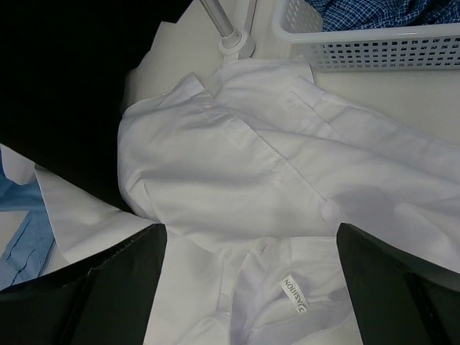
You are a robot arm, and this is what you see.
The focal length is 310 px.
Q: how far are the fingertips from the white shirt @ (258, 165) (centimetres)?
23.1 centimetres

